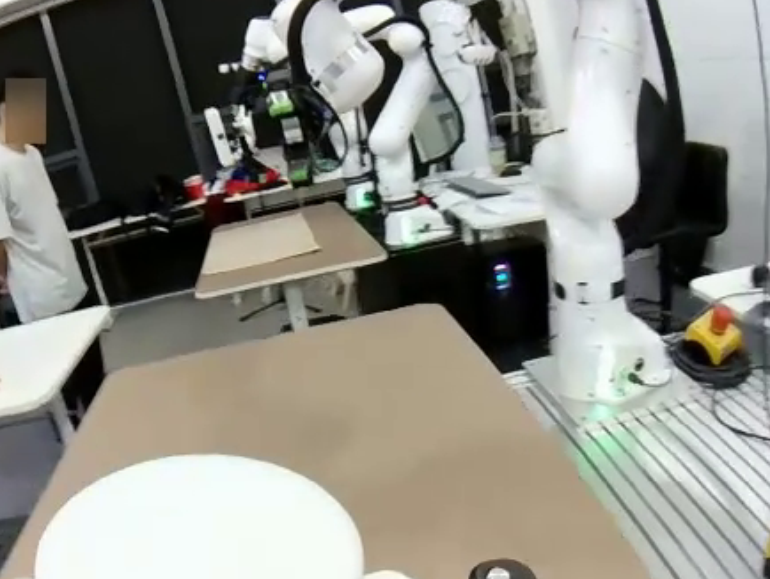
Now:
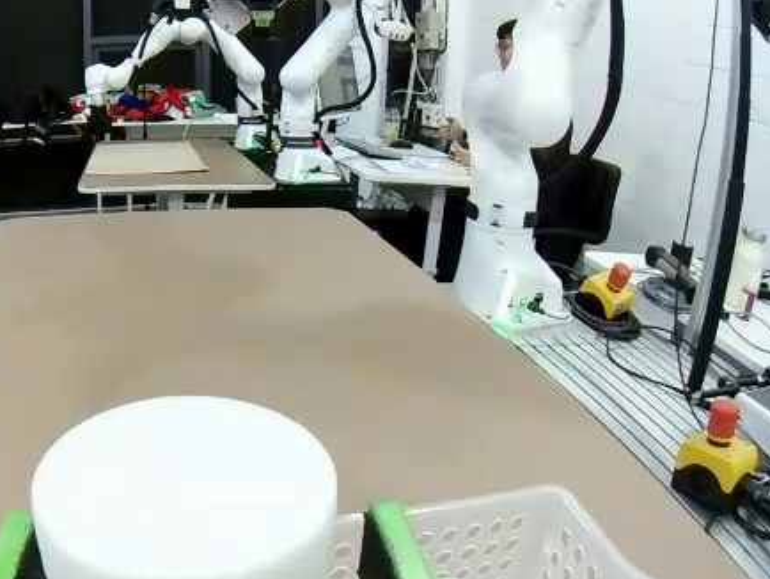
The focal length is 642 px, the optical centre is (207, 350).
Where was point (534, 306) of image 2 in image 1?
[635, 376]
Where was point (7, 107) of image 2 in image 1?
[126, 201]
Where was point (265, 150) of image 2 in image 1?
[376, 208]
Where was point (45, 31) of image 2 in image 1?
[145, 118]
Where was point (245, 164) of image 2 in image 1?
[356, 232]
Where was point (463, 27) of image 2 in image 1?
[548, 26]
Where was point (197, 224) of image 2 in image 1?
[292, 355]
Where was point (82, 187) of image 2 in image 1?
[199, 291]
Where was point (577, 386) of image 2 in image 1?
[679, 462]
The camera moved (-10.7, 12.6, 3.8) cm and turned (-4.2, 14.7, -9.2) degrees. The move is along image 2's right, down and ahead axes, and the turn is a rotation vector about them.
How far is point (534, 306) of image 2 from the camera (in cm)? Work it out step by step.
Match in image 1: (635, 376)
Lens distortion: too large to triangulate
Depth ≈ 89.9 cm
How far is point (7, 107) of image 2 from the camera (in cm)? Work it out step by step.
Match in image 1: (126, 201)
Lens distortion: too large to triangulate
Depth ≈ 424.0 cm
